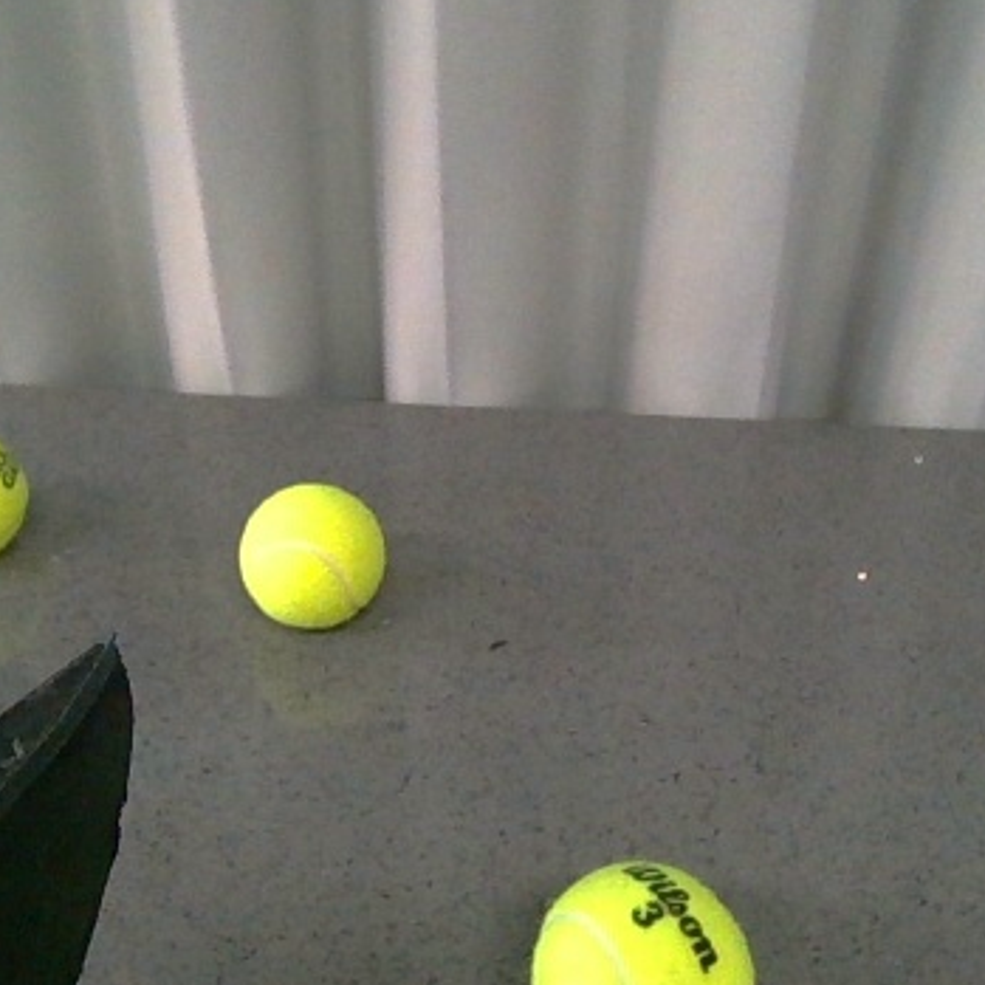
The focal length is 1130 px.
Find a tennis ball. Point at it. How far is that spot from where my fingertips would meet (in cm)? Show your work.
Where the fingertips would meet: pixel (577, 683), depth ~ 10.0 cm
Tennis ball: pixel (642, 975), depth ~ 31.8 cm
Forward = object depth - fingertip depth = 31.8 - 10.0 = 21.8 cm
Right of the fingertips ~ 3.6 cm
Down from the fingertips ~ 13.2 cm
Total distance = sqrt(forward**2 + right**2 + down**2) = sqrt(21.8**2 + 3.6**2 + 13.2**2) = 25.7 cm
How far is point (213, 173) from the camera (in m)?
0.67
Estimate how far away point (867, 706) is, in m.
0.50
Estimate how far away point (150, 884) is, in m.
0.41
